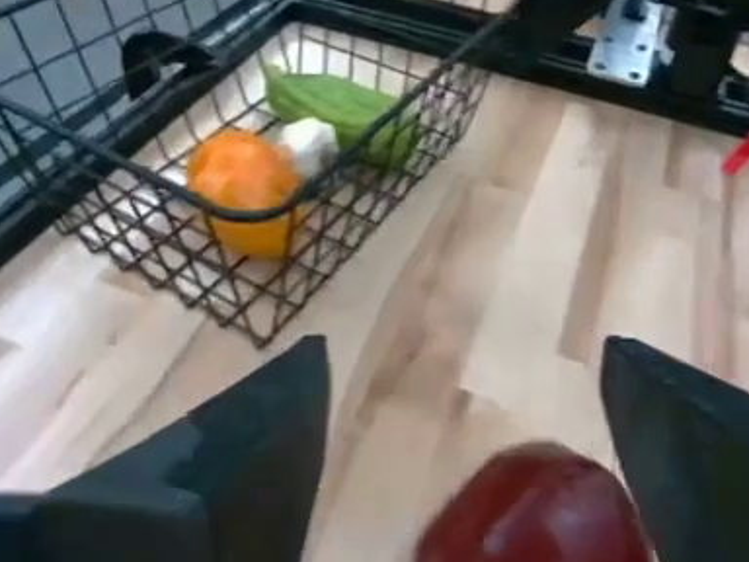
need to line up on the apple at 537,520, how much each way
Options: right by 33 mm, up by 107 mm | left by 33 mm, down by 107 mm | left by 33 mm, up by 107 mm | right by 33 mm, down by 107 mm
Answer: right by 33 mm, down by 107 mm
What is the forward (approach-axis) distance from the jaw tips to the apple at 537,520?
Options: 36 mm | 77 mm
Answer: 77 mm
